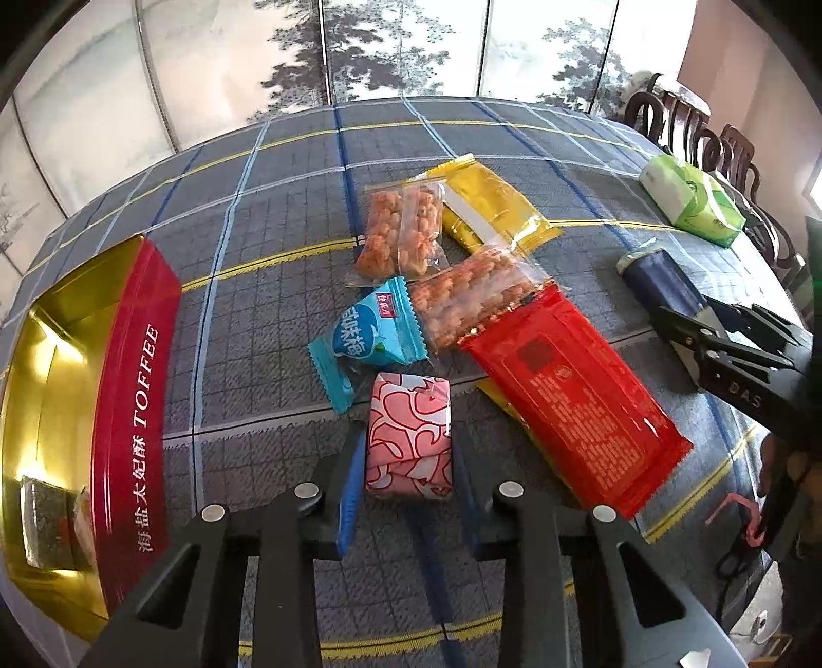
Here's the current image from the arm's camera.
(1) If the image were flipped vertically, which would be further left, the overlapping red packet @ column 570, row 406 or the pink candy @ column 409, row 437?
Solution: the pink candy
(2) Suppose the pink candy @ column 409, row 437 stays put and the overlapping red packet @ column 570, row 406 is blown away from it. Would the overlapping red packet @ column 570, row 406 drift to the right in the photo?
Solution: yes
